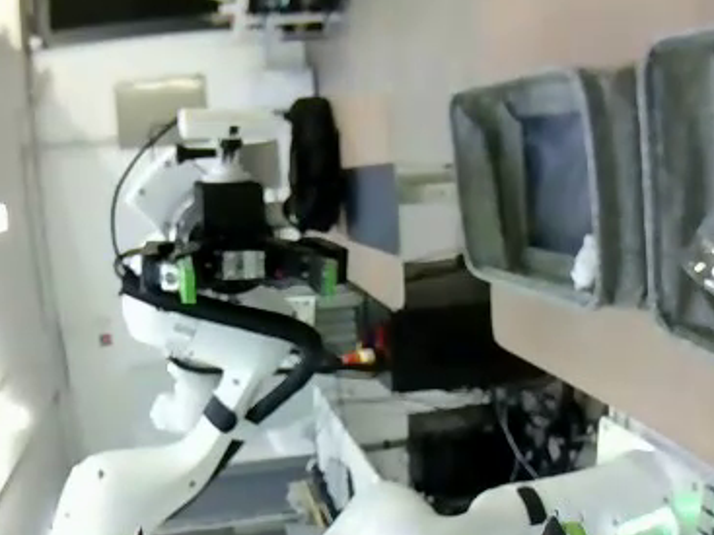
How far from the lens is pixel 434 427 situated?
2.813 meters

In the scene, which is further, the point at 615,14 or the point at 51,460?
the point at 51,460

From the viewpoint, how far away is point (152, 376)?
5.414 meters

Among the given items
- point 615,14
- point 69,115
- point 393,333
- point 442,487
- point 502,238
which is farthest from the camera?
point 69,115

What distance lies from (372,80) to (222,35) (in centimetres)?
163.4

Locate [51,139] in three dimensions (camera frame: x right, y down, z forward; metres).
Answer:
(-2.276, -1.026, 5.029)

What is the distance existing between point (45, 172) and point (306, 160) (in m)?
3.477

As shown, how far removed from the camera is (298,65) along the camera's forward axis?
554.0cm

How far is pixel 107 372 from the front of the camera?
5.300 meters

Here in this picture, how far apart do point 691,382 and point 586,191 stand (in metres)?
0.232

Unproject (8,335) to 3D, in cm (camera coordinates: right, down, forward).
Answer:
(-212.2, 37.7, 400.1)

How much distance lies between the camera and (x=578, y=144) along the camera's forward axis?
726mm

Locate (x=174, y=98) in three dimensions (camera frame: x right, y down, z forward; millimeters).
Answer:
(-1372, -1326, 5281)

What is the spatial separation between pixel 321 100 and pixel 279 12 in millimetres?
2771

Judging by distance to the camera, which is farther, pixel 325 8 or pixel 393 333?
pixel 325 8

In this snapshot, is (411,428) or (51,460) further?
(51,460)

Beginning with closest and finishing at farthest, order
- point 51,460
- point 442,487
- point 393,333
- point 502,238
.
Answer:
point 502,238
point 393,333
point 442,487
point 51,460

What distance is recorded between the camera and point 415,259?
191.9 centimetres

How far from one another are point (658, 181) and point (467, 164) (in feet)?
1.202

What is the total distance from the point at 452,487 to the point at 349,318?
97.4 centimetres

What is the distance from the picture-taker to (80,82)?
505.3cm

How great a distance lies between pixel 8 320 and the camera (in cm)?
405.2

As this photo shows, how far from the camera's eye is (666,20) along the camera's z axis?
56.1cm
